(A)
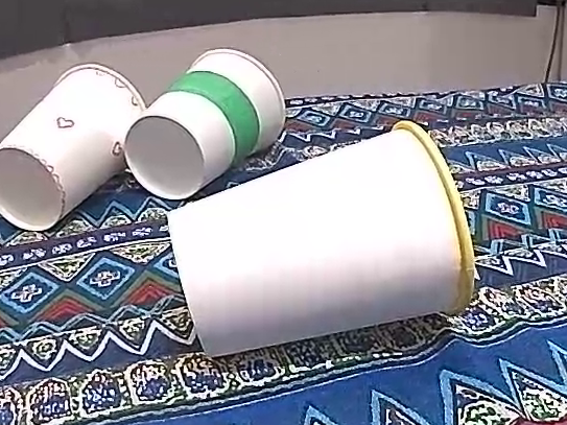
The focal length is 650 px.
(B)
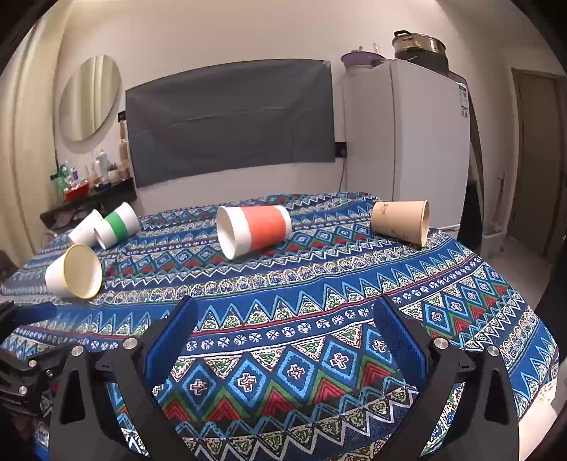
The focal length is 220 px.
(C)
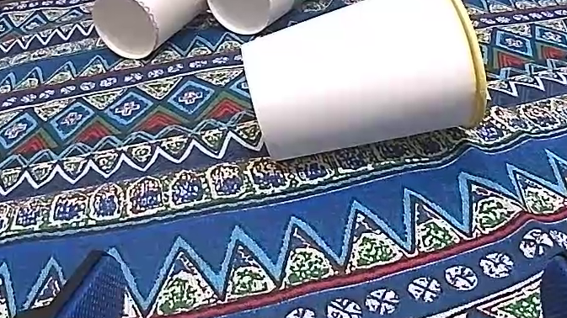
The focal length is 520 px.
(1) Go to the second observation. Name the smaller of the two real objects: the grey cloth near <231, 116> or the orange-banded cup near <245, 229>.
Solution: orange-banded cup
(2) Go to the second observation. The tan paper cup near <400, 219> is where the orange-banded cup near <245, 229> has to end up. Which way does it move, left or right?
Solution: right
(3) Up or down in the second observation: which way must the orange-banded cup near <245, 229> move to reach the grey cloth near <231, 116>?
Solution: up
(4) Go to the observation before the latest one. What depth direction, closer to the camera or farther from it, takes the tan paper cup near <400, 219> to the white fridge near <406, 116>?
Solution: farther
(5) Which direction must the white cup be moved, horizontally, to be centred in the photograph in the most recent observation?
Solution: left
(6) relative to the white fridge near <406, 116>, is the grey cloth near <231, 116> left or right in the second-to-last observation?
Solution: left
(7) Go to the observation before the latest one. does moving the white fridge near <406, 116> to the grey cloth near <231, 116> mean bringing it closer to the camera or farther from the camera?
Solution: farther
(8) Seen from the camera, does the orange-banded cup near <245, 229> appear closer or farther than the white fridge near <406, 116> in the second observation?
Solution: closer
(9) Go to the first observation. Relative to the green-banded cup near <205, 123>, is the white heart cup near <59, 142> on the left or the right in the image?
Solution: left
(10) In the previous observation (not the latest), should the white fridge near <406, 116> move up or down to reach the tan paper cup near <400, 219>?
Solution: down
